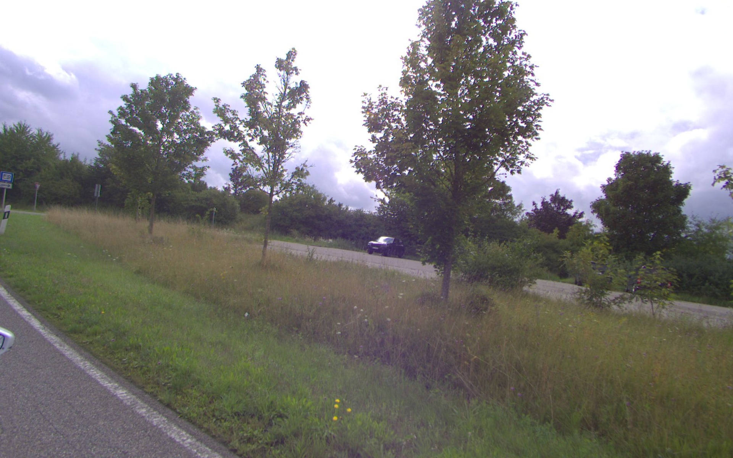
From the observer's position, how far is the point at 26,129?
142 ft

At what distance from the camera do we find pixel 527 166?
8388mm

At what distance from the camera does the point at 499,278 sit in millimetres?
11878

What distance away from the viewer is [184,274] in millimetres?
9615

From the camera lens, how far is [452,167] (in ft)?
29.6

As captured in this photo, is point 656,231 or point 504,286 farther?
point 656,231

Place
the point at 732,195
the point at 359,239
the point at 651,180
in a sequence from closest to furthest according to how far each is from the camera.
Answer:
the point at 732,195
the point at 651,180
the point at 359,239

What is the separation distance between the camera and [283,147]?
12031 millimetres

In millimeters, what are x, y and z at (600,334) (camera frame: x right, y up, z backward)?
(4852, -1904, -7854)

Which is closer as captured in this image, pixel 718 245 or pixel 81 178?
pixel 718 245

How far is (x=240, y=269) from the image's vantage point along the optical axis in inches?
430

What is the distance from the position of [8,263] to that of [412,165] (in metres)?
8.33

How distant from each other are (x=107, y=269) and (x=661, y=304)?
50.4 ft

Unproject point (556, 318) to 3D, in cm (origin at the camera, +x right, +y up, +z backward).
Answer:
(382, -155, -767)

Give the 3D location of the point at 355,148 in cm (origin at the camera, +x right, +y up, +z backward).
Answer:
(-28, 196, -846)

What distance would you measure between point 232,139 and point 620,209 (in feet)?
104

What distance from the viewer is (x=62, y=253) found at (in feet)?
36.1

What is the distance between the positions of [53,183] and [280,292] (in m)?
48.3

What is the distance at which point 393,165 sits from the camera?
8.13 meters

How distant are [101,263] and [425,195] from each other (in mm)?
9171

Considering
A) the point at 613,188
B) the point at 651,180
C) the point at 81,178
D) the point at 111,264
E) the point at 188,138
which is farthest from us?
the point at 81,178

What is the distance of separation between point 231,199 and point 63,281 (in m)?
38.8

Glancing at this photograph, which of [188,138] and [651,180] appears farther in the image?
[651,180]
